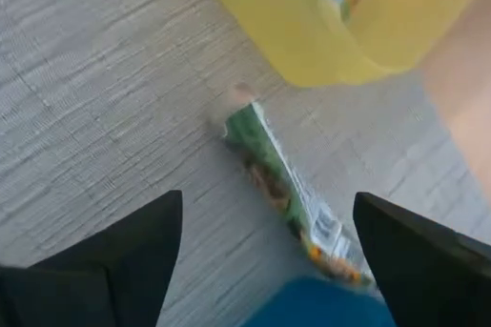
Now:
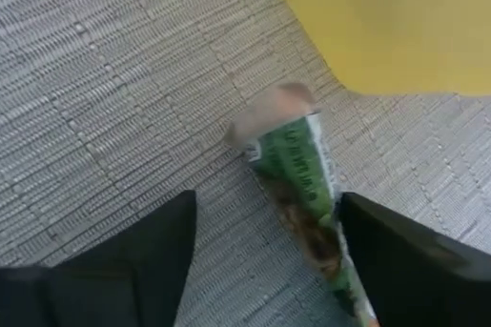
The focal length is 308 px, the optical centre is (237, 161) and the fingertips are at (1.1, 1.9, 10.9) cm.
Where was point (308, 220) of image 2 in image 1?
[263, 171]
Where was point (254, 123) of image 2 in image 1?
[222, 112]
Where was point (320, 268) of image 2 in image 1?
[275, 204]
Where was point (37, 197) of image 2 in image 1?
[79, 170]
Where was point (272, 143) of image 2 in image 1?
[233, 123]
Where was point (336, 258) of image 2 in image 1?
[287, 197]
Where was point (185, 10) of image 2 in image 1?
[170, 38]
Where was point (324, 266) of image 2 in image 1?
[278, 202]
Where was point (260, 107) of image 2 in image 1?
[226, 100]
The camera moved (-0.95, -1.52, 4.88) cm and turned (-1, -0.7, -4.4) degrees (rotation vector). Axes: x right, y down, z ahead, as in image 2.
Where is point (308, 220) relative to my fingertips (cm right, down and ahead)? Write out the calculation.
In image 1: (263, 171)
Lens distortion: small
Corrected for the turn = (263, 171) rotated by (1, 0.7, 4.4) degrees = (266, 168)
Parallax in y = 168 - 220 = -52 px
Pixels from centre = 168 - 161 = 7 px
Depth = (focal length · move down - pixels from centre · move ahead) / parallax = (308 · (-1.52) - 7 · 4.88) / (-52) = (-468.16 - 34.16) / (-52) = -502.32 / (-52) = 9.7 cm
Right of the camera = (x - centre x) · depth / focal length = (308 - 237) · 9.7 / 308 = 2.2 cm
Down from the camera = (y - centre y) · depth / focal length = (220 - 161) · 9.7 / 308 = 1.9 cm
Offset = (right, down, depth) - fingertips = (2.2, 1.9, 9.7) - (1.1, 1.9, 10.9) = (1.1, 0.0, -1.2) cm
Is that point where the fingertips would close? yes
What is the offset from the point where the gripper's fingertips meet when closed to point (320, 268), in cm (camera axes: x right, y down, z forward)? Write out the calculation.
In image 1: (275, 204)
Lens distortion: small
Corrected for the turn = (275, 204) rotated by (1, 0.7, 4.4) degrees = (276, 202)
Parallax in y = 202 - 268 = -66 px
Pixels from centre = 202 - 161 = 41 px
Depth = (focal length · move down - pixels from centre · move ahead) / parallax = (308 · (-1.52) - 41 · 4.88) / (-66) = (-468.16 - 200.08) / (-66) = -668.24 / (-66) = 10.1 cm
Right of the camera = (x - centre x) · depth / focal length = (320 - 237) · 10.1 / 308 = 2.7 cm
Down from the camera = (y - centre y) · depth / focal length = (268 - 161) · 10.1 / 308 = 3.5 cm
Offset = (right, down, depth) - fingertips = (2.7, 3.5, 10.1) - (1.1, 1.9, 10.9) = (1.6, 1.6, -0.8) cm
Is that point where the fingertips would close? maybe
